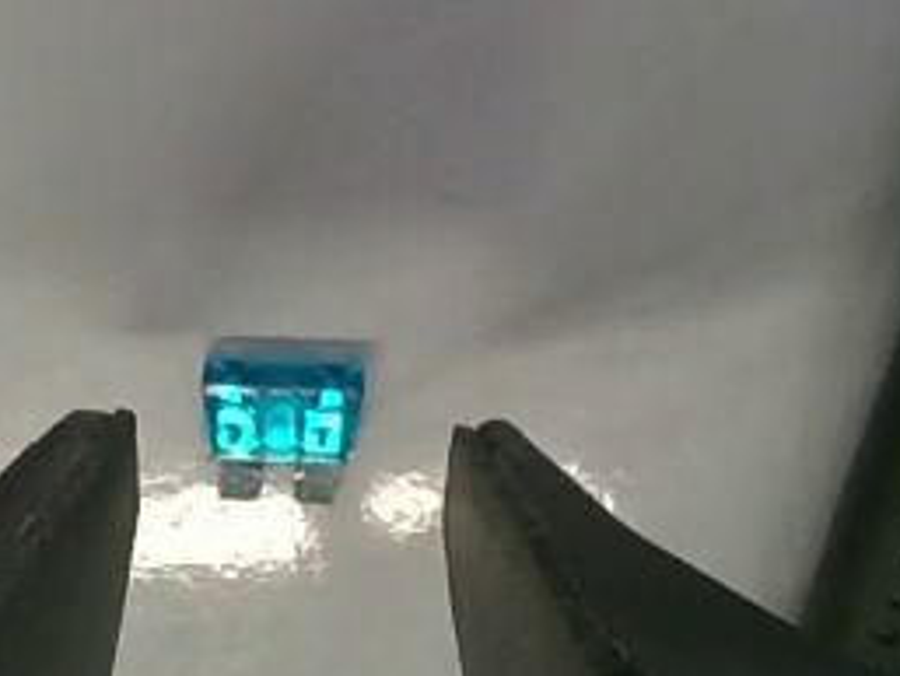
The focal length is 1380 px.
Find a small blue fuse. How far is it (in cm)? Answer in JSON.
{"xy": [285, 401], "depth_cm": 16.2}
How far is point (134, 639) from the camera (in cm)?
18.1
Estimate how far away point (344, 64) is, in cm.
15.0
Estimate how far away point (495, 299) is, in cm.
16.2
